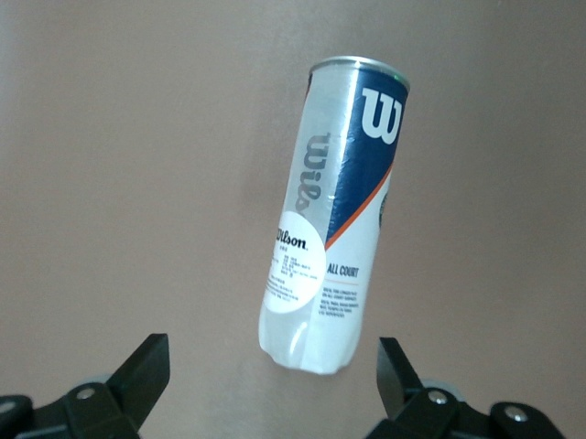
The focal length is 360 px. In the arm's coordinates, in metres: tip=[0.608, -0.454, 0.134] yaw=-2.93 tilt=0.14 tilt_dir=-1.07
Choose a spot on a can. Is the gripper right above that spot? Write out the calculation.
Can: pixel (309, 322)
Where the gripper would land: (285, 321)
Gap right in the picture ≈ 0.016 m
Gap up in the picture ≈ 0.001 m
Picture right, in the arm's axes = (cos(yaw), sin(yaw)) = (cos(-2.93), sin(-2.93)) = (-0.978, -0.210)
Picture up, in the arm's axes = (-sin(yaw), cos(yaw)) = (0.210, -0.978)
Move = gap right · picture right + gap up · picture up = 0.016 · (-0.978, -0.210) + 0.001 · (0.210, -0.978) = (-0.015, -0.004) m
Target = tip + move = (0.608, -0.454) + (-0.015, -0.004) = (0.593, -0.458) m
Distance to move = √((-0.015)² + (-0.004)²) = 0.016 m
Lined up (within 0.02 m)? 0.016 < 0.02, so yes
